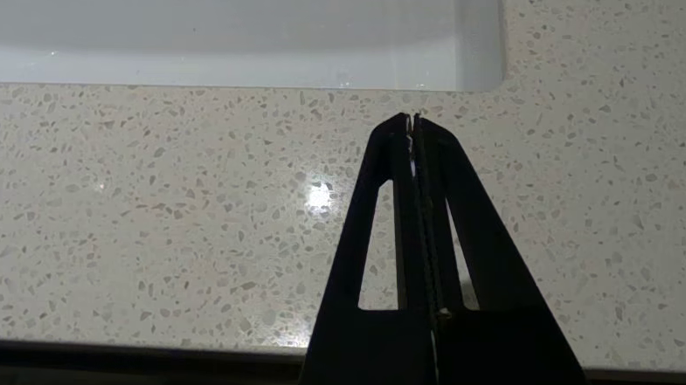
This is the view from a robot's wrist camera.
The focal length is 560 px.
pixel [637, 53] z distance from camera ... 25.0 centimetres.
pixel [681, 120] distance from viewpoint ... 23.4 centimetres.
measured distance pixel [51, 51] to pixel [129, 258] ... 29.7 centimetres.
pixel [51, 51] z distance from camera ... 44.9 centimetres.
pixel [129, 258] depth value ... 23.1 centimetres.
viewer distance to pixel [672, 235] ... 21.3 centimetres.
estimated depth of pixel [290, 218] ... 23.0 centimetres.
